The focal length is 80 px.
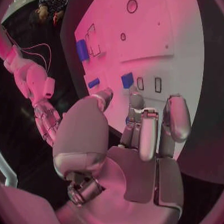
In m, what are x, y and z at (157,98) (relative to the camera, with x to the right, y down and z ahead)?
(0.091, -0.019, 0.134)

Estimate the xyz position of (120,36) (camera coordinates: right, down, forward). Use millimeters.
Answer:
(16, -124, 124)

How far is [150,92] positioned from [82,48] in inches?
9.39

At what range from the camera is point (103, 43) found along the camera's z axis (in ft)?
0.53

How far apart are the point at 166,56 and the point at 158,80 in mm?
39

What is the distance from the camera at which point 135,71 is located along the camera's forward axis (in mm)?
142

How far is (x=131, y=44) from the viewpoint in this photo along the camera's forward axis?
11.9cm

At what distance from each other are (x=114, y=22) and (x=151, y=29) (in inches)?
3.28

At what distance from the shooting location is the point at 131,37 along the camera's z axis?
111 millimetres

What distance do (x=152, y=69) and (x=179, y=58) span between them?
50 millimetres

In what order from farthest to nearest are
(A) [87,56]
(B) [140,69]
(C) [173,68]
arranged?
(A) [87,56], (B) [140,69], (C) [173,68]

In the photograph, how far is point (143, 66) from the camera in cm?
12.5

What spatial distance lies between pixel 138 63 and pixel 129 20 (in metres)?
0.07

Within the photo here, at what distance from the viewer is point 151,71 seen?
119mm

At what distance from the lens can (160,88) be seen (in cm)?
12.1

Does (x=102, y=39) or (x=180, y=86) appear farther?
(x=102, y=39)

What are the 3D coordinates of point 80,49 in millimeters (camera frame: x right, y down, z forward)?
(-109, -167, 208)

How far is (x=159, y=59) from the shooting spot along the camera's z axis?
98 mm

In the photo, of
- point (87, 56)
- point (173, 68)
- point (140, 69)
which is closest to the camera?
point (173, 68)

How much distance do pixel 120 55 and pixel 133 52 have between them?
0.113ft

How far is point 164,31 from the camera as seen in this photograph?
0.07 m

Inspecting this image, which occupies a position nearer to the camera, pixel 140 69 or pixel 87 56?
pixel 140 69

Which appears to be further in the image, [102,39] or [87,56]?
[87,56]
